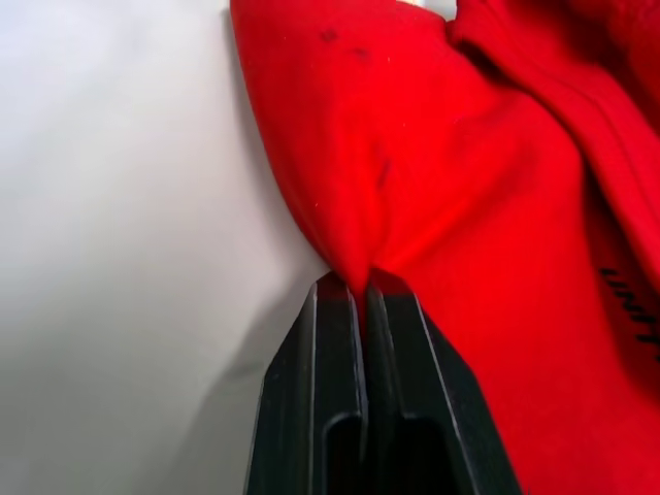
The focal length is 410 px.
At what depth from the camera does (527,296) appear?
0.11 m

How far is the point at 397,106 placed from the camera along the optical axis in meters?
0.12

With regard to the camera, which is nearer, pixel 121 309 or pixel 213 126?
pixel 121 309

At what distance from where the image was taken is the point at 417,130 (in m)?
0.12

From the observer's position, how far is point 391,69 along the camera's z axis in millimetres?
125

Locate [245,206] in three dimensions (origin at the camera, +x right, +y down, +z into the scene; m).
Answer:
(-0.023, -0.010, 0.112)

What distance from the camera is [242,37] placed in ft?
0.40

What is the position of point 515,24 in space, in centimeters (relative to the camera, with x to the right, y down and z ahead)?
(7.4, -8.7, 16.1)

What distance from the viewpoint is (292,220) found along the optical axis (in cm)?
11.4

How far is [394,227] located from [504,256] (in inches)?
1.28

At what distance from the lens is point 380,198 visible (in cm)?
10.3

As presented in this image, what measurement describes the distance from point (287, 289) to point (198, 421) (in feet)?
0.12

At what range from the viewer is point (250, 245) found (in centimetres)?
10.6

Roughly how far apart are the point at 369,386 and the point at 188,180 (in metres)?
0.08

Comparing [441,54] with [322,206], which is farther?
[441,54]

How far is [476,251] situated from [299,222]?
47 millimetres

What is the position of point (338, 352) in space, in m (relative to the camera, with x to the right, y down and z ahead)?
(0.001, 0.017, 0.064)

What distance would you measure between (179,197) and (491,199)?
0.09 metres

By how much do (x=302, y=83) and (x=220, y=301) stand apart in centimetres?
6.1

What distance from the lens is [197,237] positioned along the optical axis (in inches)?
4.06
